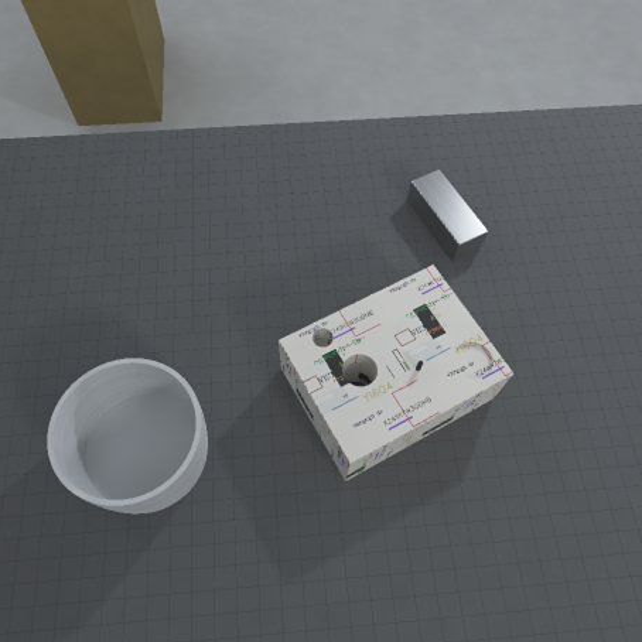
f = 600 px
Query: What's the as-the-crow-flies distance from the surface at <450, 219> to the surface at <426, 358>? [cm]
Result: 16 centimetres
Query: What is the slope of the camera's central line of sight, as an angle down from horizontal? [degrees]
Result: 63 deg
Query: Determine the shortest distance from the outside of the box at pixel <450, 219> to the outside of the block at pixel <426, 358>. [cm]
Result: 5 centimetres
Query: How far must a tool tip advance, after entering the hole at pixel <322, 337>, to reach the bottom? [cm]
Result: 2 centimetres
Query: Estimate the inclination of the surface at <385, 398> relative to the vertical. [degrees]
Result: 90 deg
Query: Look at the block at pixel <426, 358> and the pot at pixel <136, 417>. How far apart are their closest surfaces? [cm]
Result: 8 centimetres
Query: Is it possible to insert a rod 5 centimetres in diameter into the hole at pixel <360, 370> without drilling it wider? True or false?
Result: false
